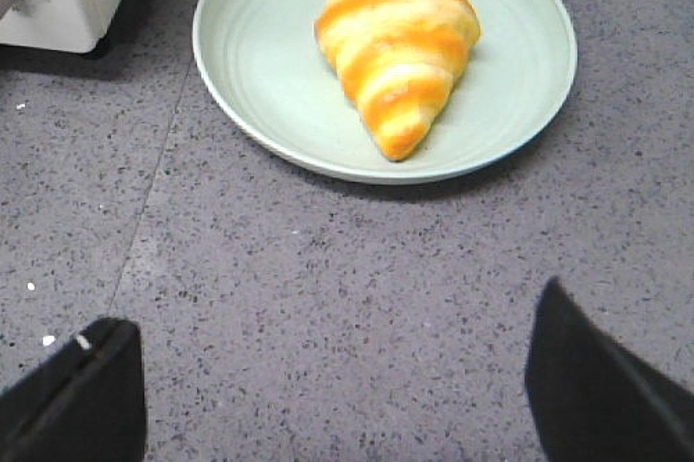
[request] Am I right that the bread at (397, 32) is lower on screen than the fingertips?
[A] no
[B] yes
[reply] A
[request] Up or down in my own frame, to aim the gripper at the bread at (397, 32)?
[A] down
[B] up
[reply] B
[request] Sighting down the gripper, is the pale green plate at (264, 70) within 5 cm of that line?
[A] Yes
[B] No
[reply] A
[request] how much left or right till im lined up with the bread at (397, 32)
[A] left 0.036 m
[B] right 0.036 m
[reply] B
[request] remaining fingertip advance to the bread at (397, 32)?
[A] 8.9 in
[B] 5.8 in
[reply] A
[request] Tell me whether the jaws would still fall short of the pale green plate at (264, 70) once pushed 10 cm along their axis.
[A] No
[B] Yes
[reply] B
